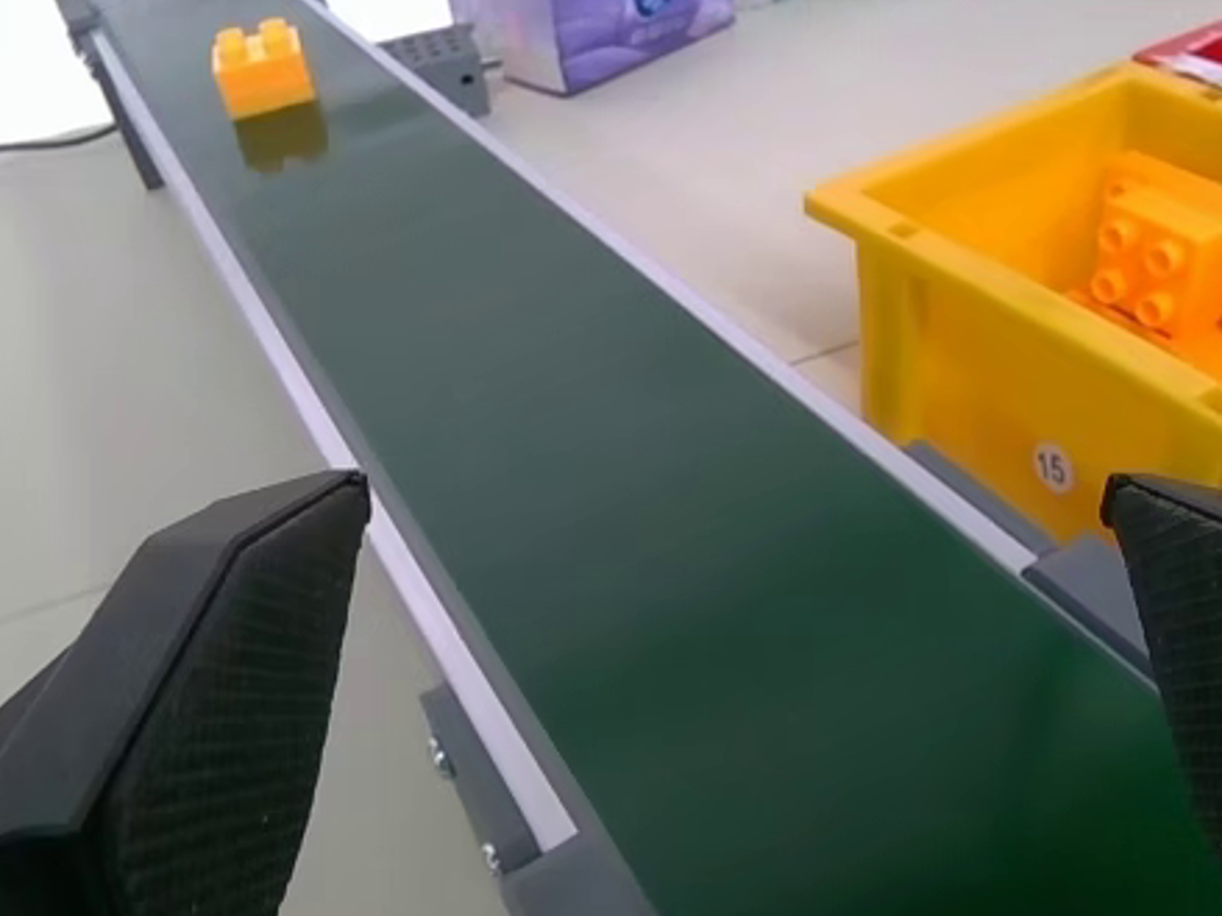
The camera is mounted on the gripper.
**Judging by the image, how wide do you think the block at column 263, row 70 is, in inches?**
Approx. 1.3 in.

